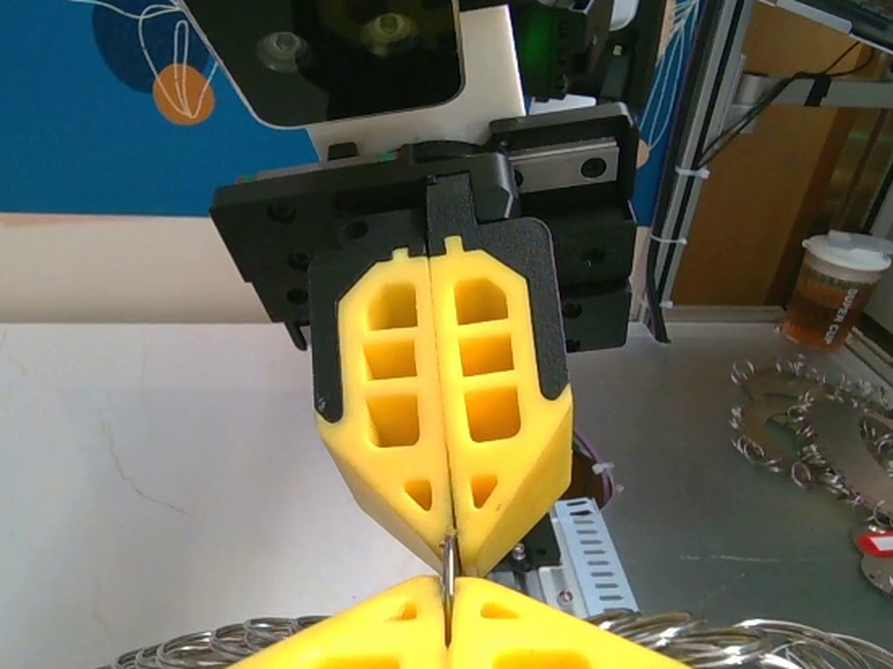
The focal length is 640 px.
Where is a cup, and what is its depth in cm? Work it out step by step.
Location: (845, 264)
Edges: (822, 350), (853, 234)
Size in the image = √((853 − 822)² + (350 − 234)²) = 120 px
True size ≈ 14.5 cm
Distance = focal length × true size ÷ size in the image = 640 × 14.5 ÷ 120 = 77.3 cm
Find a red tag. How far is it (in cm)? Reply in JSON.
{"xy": [880, 545], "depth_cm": 53.2}
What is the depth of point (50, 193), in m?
0.71
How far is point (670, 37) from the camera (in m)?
0.67
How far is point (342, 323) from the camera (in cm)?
13.0
